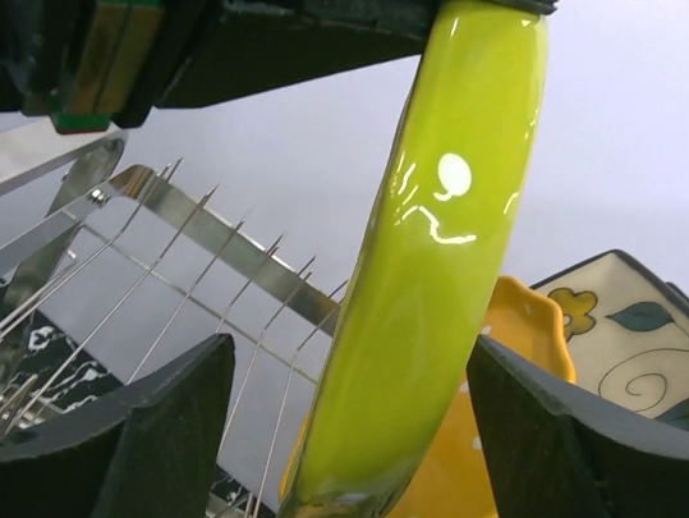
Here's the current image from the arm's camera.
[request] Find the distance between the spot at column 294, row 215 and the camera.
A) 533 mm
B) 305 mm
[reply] A)
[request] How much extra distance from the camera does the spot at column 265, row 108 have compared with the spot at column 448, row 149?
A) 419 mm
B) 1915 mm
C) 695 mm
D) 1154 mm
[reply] A)
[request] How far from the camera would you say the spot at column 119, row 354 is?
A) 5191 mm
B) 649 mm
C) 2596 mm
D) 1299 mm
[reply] B)
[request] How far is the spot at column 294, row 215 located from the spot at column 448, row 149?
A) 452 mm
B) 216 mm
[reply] A)
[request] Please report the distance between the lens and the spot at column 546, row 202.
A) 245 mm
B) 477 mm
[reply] B)
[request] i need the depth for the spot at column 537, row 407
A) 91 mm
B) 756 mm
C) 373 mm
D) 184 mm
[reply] A)
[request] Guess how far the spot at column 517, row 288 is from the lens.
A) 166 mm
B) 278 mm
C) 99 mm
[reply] B)
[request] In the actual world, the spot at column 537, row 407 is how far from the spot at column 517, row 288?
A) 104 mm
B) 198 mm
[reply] B)
